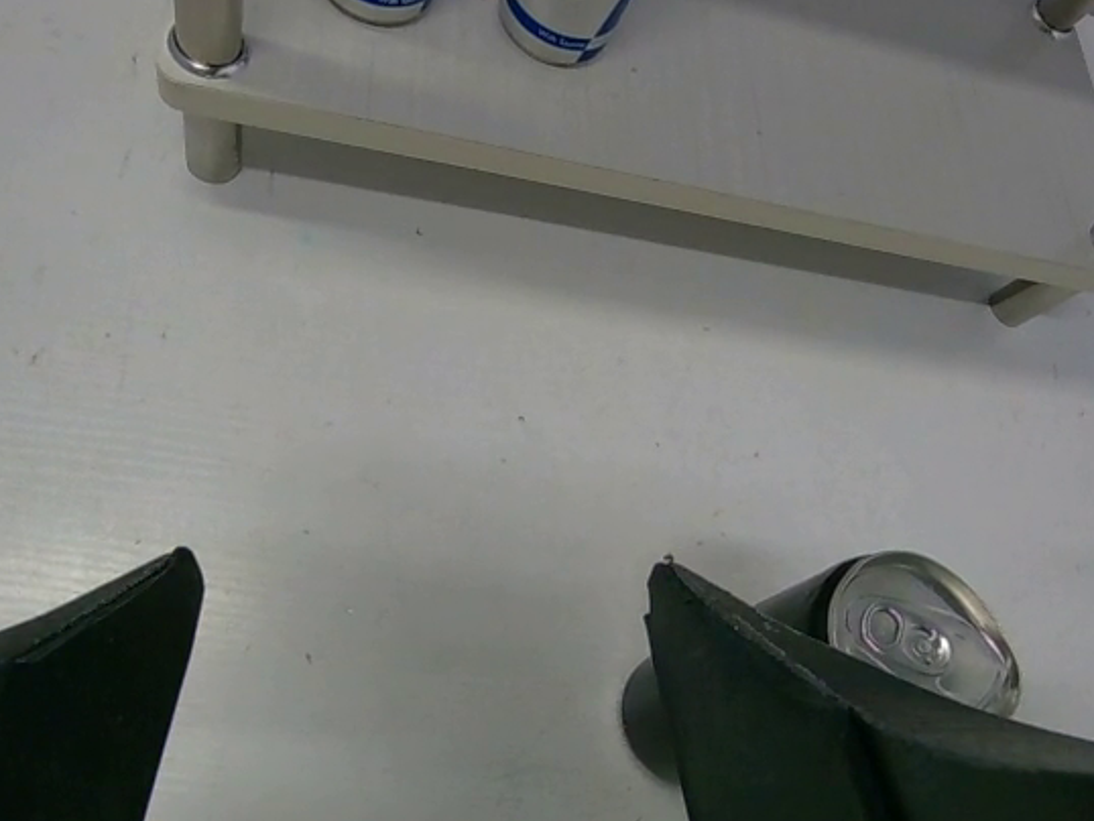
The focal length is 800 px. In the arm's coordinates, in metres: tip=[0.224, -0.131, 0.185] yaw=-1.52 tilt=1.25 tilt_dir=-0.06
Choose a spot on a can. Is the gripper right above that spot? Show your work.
Can: at (562, 29)
Spot straight below the gripper: (306, 676)
Gap right in the picture ≈ 0.080 m
Gap up in the picture ≈ 0.265 m
Picture right, in the arm's axes = (cos(yaw), sin(yaw)) = (cos(-1.52), sin(-1.52)) = (0.051, -0.999)
Picture up, in the arm's axes = (-sin(yaw), cos(yaw)) = (0.999, 0.051)
Move = gap right × picture right + gap up × picture up = 0.080 × (0.051, -0.999) + 0.265 × (0.999, 0.051) = (0.269, -0.066) m
Goal = tip + move = (0.224, -0.131) + (0.269, -0.066) = (0.493, -0.197) m
Length of the move = √(0.269² + (-0.066)²) = 0.277 m
Lined up (within 0.02 m)? 0.277 ≥ 0.02, so no
